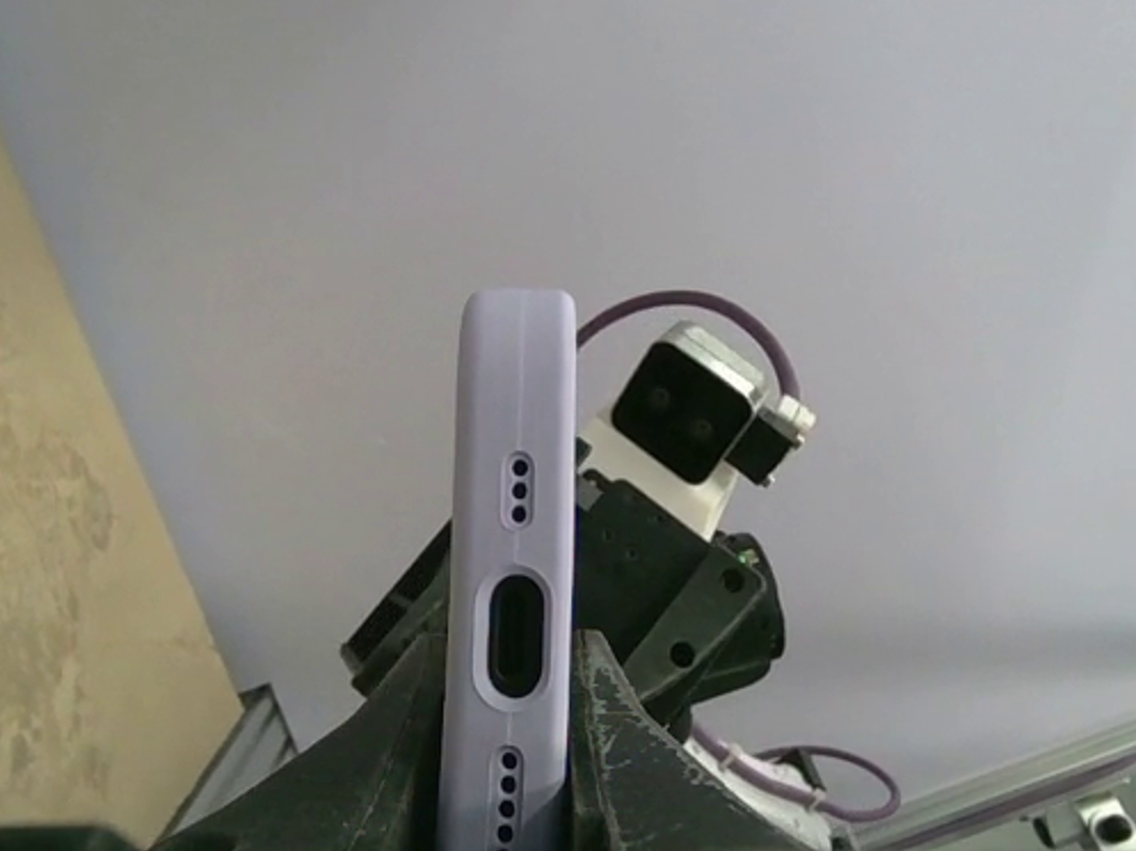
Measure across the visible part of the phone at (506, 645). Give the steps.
Actual span ~ 1.1 cm
Opposite edges: (450, 643), (571, 648)
Span in pixels = sqrt((571 - 450)**2 + (648 - 643)**2) = 121 px
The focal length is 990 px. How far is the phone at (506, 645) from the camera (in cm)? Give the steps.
Distance from the camera = focal length * actual span / span in pixels = 990 * 1.1 / 121 = 9.0 cm
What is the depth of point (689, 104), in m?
0.737
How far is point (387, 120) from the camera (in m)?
0.731
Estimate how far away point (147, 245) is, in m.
0.737
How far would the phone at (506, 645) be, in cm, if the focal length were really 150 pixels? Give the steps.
Distance from the camera = focal length * actual span / span in pixels = 150 * 1.1 / 121 = 1.4 cm
